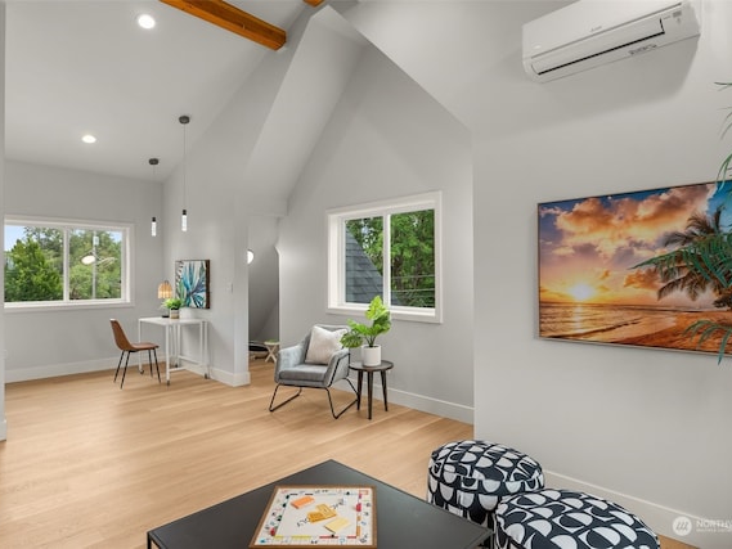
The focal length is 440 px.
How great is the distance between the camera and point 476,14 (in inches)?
110

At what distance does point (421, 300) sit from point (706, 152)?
2742mm

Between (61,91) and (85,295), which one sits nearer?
(61,91)

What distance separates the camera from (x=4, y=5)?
140 inches

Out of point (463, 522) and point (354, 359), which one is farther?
point (354, 359)

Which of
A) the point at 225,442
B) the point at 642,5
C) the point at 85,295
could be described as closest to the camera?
the point at 642,5

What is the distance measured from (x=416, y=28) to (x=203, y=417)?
3.81m

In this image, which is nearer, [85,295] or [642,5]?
[642,5]

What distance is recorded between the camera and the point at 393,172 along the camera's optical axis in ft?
15.0

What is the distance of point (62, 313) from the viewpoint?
5893mm

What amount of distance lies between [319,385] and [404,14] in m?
3.15

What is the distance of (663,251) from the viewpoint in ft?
7.48

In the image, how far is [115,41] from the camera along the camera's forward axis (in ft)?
13.7

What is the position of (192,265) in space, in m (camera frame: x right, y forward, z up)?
(-2.40, 6.05, 0.13)

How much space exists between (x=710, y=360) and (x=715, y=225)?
0.65m

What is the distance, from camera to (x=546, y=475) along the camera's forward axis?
2.71m

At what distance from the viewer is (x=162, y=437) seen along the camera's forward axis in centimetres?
370

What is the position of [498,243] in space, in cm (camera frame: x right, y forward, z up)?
(87, 292, 20)

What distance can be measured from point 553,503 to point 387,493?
0.65m

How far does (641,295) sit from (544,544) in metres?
1.43

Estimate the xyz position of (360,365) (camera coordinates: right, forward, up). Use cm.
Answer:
(-5, 429, -89)

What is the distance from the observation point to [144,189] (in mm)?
6637

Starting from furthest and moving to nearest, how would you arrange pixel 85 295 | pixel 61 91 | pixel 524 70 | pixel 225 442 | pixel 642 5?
pixel 85 295, pixel 61 91, pixel 225 442, pixel 524 70, pixel 642 5
